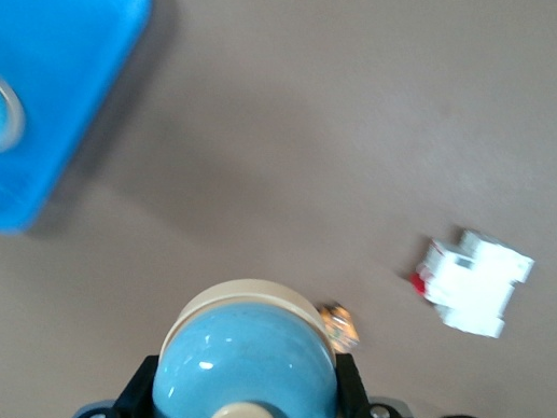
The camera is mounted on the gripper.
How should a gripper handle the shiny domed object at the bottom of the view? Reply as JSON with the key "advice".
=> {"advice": "Hold it from both sides with a steady, even grip, since its smooth, rounded surface could slip."}
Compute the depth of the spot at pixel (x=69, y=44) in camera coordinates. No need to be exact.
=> About 353 millimetres
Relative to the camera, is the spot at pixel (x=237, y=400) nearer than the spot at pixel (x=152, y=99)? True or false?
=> True
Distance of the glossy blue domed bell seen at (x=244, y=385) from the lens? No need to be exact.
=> About 114 millimetres
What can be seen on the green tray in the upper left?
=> The tray is blue, not green, and part of a pale ring-shaped object can be seen on it.
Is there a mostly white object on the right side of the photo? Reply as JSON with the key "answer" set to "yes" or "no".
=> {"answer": "yes"}
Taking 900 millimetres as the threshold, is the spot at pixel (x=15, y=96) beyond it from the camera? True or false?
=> False
